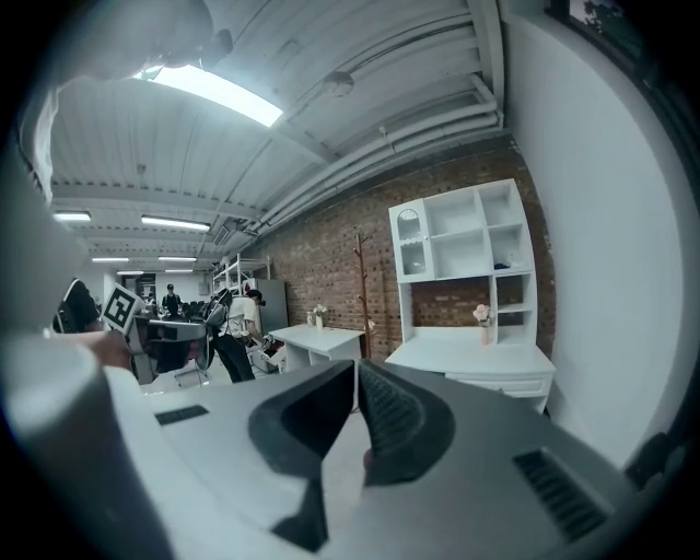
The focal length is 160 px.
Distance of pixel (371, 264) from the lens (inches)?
70.9 inches
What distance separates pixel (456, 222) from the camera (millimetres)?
1221 millimetres
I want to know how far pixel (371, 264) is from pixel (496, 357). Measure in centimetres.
139.4 centimetres
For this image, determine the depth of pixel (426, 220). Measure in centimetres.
114.7 centimetres
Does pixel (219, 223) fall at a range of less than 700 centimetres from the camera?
Yes
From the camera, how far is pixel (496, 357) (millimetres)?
766 millimetres
